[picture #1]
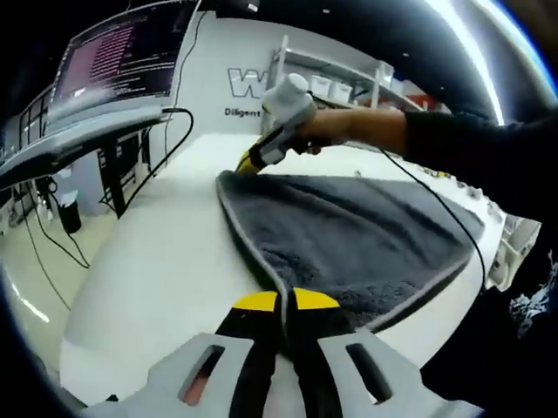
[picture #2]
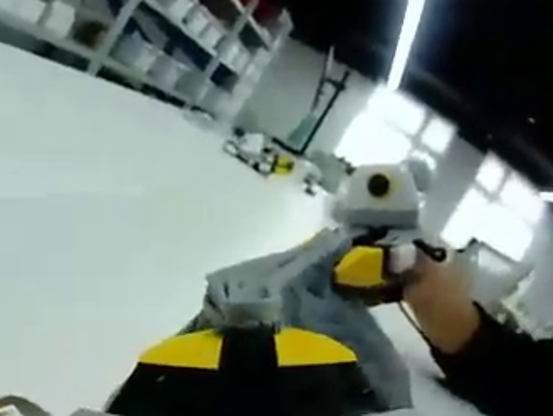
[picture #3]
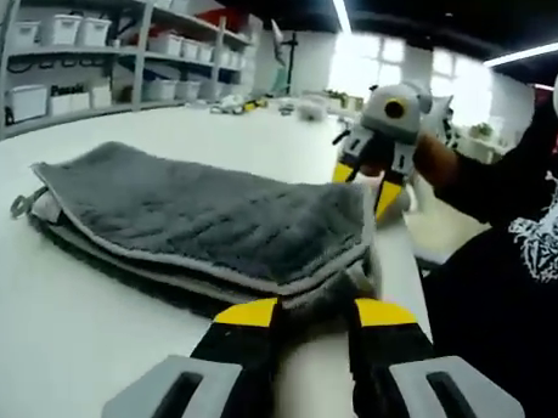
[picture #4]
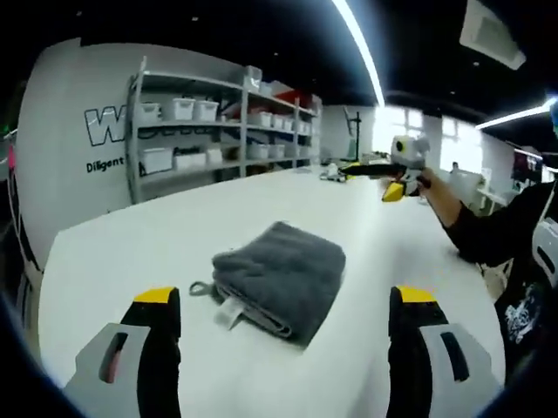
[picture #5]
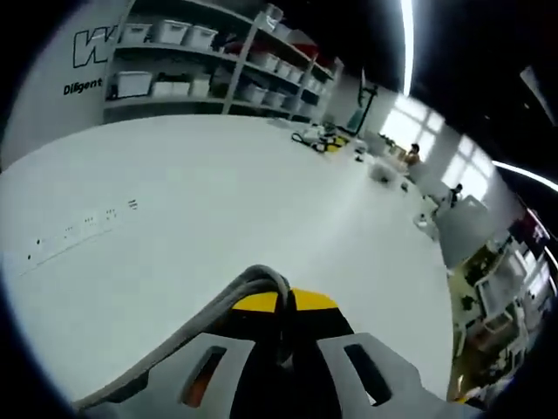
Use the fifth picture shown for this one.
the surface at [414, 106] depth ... 375.2 centimetres
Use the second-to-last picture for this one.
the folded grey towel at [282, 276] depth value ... 24.4 centimetres
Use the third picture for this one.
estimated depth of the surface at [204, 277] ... 13.7 centimetres
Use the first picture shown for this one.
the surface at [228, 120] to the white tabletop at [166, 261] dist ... 262.7 centimetres
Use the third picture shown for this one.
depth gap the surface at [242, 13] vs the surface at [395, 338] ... 396.0 centimetres
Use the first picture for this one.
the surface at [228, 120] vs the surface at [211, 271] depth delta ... 218.5 centimetres
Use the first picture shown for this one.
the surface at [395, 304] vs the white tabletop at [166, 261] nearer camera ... the surface at [395, 304]
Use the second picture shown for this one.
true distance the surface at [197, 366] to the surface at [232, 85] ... 489.6 centimetres
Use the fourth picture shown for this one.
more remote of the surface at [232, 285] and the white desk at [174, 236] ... the white desk at [174, 236]
